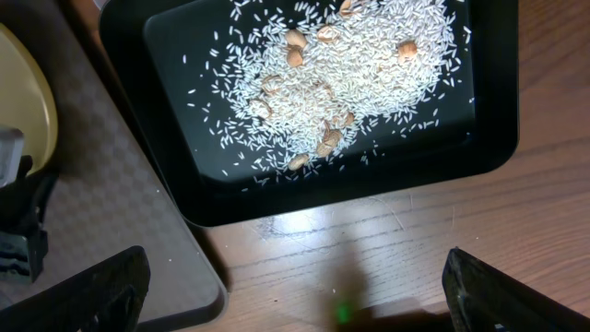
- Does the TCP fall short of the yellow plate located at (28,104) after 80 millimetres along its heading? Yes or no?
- Yes.
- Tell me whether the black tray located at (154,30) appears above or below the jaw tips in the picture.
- In the picture, the black tray located at (154,30) is above the jaw tips.
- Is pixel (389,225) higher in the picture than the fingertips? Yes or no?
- Yes.
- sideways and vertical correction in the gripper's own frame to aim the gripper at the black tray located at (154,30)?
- Move the gripper 11.3 centimetres to the left and 7.0 centimetres up.
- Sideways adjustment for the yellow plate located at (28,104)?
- About 24.0 centimetres to the left.
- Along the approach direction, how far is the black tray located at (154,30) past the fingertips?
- About 19.2 centimetres along the axis.
